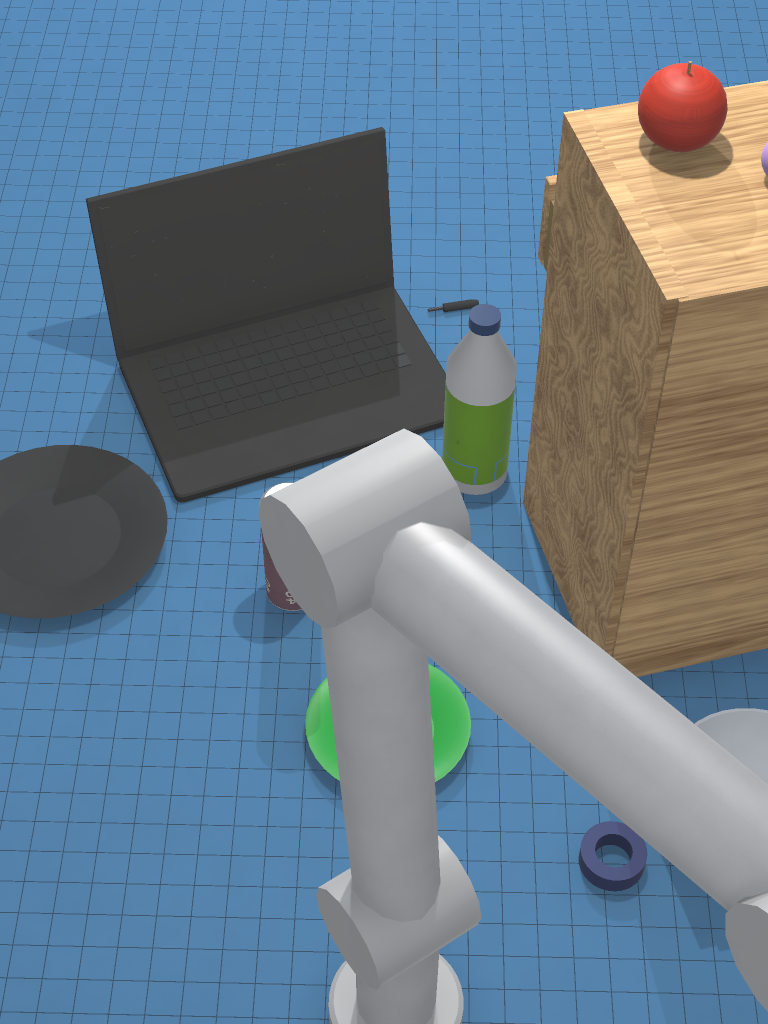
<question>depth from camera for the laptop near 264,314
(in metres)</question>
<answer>1.85 m</answer>
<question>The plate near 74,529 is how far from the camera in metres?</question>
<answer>1.67 m</answer>
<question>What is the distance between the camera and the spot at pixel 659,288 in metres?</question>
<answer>1.20 m</answer>
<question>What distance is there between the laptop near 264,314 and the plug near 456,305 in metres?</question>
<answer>0.22 m</answer>
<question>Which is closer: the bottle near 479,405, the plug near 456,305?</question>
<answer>The bottle</answer>
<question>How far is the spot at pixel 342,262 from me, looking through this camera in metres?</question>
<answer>1.84 m</answer>
